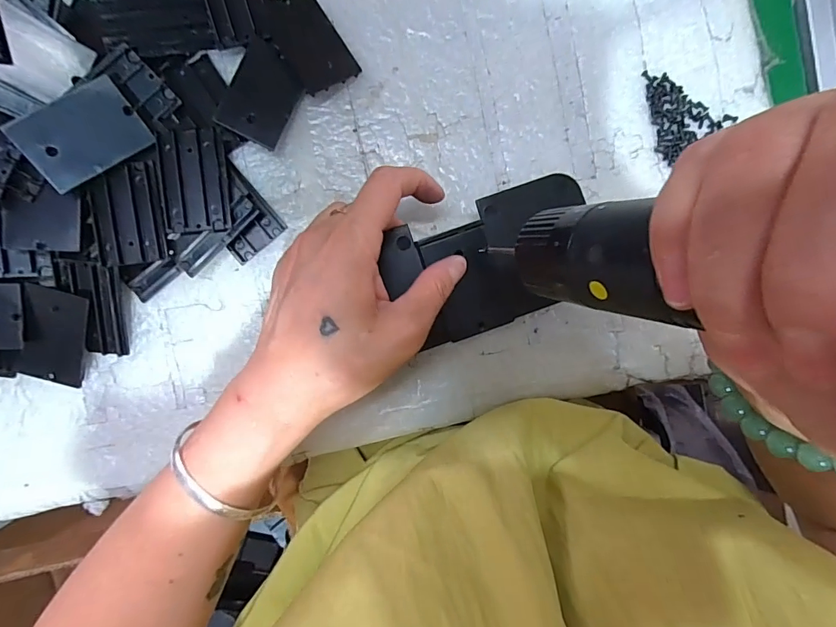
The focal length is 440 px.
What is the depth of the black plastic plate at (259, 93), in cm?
25.1
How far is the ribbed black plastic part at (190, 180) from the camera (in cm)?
24.5
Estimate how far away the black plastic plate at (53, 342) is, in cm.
25.0
